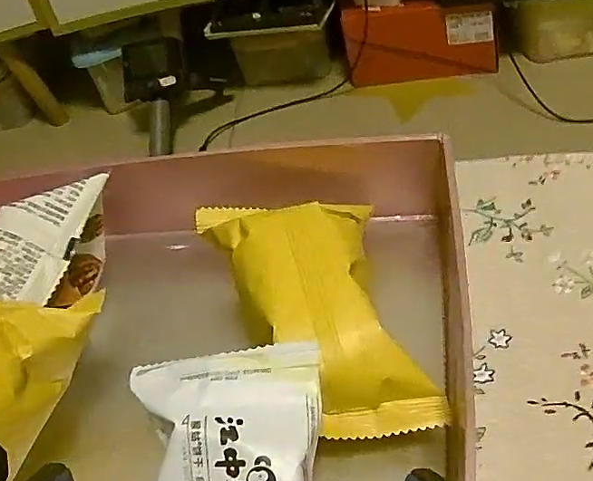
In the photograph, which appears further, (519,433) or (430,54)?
(430,54)

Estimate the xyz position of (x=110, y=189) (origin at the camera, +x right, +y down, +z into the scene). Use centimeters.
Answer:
(-8.9, -2.5, 31.4)

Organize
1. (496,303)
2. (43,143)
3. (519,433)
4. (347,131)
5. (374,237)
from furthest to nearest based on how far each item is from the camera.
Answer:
1. (43,143)
2. (347,131)
3. (374,237)
4. (496,303)
5. (519,433)

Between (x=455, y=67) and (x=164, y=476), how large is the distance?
2.896ft

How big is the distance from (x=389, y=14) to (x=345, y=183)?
0.694m

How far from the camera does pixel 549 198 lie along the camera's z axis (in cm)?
30.4

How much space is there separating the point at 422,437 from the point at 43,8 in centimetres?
91.0

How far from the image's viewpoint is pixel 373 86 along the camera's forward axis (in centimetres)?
99.5

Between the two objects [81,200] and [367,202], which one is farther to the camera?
[367,202]

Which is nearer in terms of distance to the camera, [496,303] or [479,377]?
[479,377]

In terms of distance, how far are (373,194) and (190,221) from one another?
3.47 inches

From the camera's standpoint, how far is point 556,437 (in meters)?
0.216

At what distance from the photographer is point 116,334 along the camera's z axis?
0.288 meters

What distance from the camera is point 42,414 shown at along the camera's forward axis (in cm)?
21.4

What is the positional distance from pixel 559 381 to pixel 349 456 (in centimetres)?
8.3

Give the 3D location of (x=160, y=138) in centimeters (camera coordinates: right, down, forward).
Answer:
(-19.0, -14.7, 93.3)

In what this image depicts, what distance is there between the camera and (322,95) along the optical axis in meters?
1.005

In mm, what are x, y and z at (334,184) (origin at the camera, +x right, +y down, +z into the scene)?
(17, -25, 300)

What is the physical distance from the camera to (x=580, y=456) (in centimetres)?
20.9

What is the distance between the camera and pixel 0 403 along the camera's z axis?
0.196m

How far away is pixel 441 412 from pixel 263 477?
6.4cm

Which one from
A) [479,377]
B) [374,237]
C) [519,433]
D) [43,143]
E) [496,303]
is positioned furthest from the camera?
[43,143]

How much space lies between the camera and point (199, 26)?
978 millimetres
